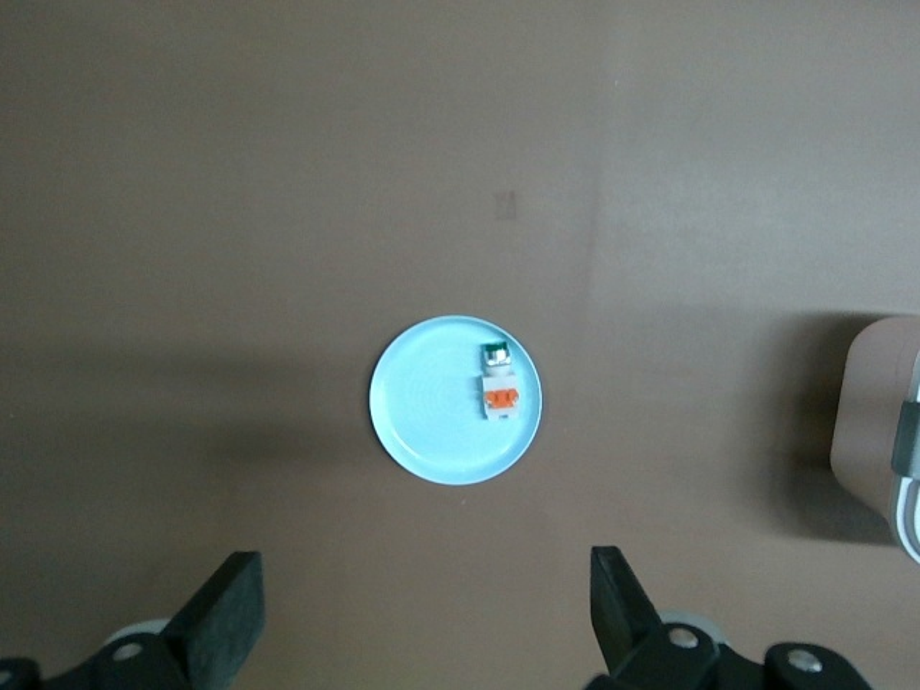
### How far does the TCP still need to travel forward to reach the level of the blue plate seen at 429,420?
44.5 cm.

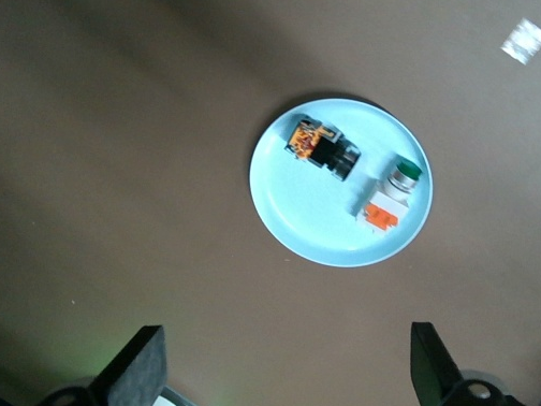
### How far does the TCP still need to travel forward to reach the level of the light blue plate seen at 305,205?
28.5 cm.

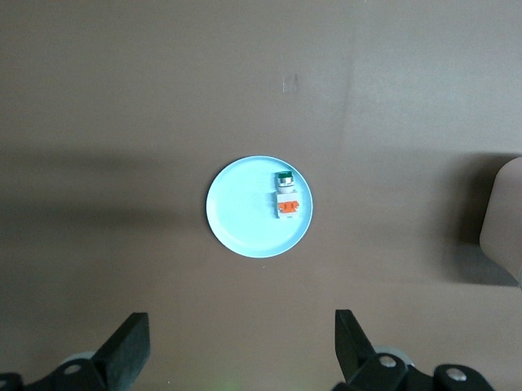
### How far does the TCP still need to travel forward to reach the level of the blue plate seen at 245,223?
40.3 cm.

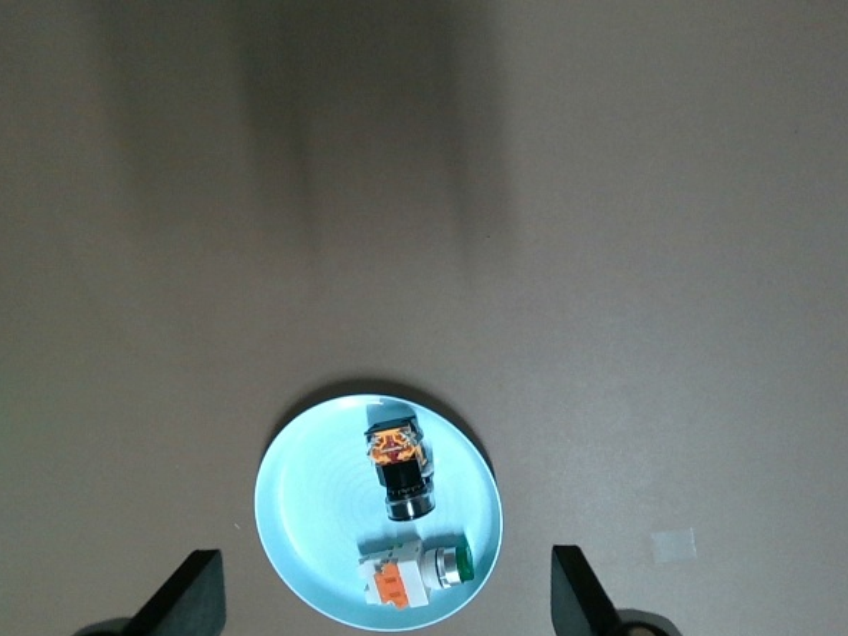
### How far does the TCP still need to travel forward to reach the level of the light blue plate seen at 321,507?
25.1 cm.

